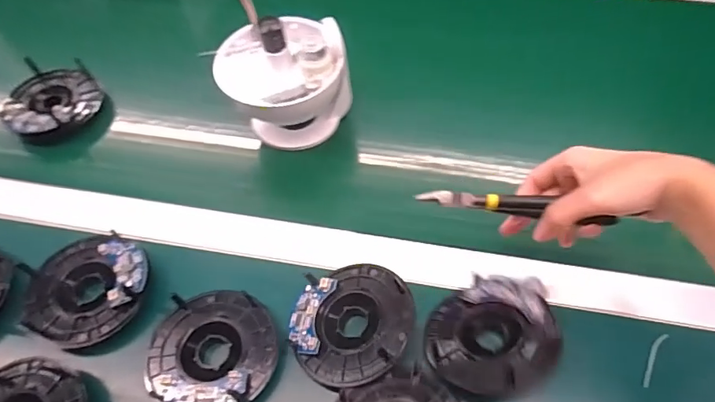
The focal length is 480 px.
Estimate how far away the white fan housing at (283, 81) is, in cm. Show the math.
Opposite edges: (214, 81), (351, 81)
Real size ~ 13.6 cm
Apparent size = 351 - 214 = 137 px
Depth = focal length * real size / apparent size = 480 * 13.6 / 137 = 47.6 cm
